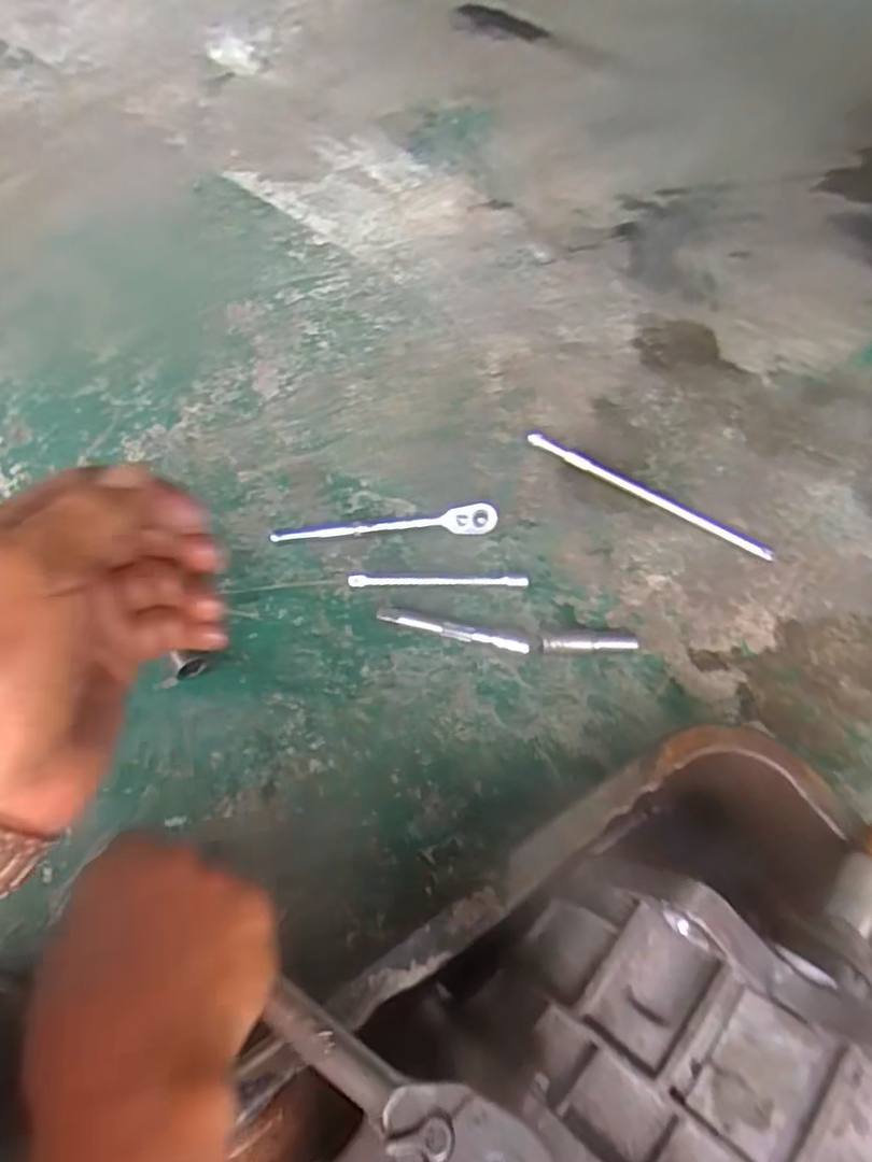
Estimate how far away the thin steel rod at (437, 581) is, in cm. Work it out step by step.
Edges: (346, 581), (529, 581)
Actual size ≈ 15.6 cm
Size in pixels = 529 - 346 = 183 px
Focal length ≈ 720 px
Distance = focal length * actual size / size in pixels = 720 * 15.6 / 183 = 61.4 cm
